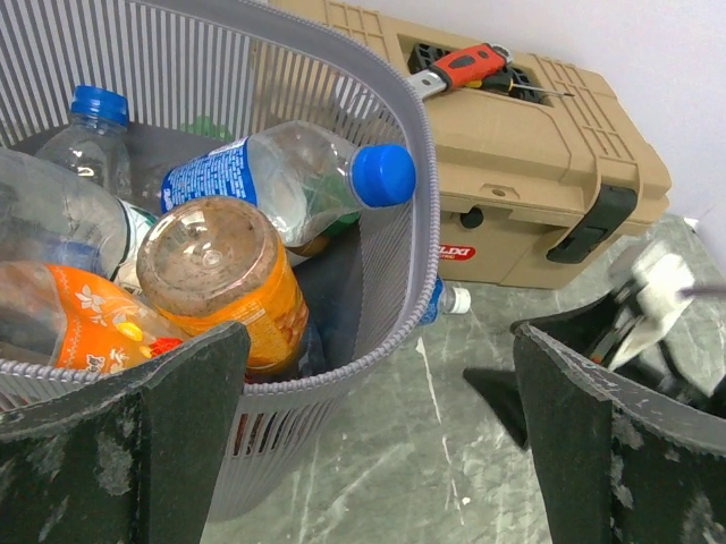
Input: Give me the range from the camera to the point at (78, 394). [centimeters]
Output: Around 9.4 centimeters.
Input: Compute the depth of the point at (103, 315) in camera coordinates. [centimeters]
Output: Around 19.9 centimeters.
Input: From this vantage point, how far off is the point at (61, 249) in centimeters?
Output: Around 22.3 centimeters.
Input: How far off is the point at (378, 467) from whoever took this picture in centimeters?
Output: Around 44.7 centimeters.
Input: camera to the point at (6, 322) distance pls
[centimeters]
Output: Around 17.6 centimeters.
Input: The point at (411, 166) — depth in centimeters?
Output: Around 24.2 centimeters.
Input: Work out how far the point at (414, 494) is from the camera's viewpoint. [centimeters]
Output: Around 44.0 centimeters.
